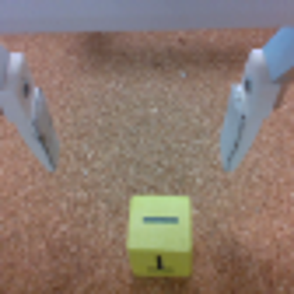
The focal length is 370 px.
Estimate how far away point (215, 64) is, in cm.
34.4
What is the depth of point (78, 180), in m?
0.271
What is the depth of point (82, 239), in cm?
24.1
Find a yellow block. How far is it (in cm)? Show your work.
Pixel: (162, 236)
Edge pixels: (159, 197), (159, 274)
Apparent span = 274 - 197 = 77 px
Physical span: about 4.4 cm
Depth = focal length * physical span / apparent span = 370 * 4.4 / 77 = 21.1 cm
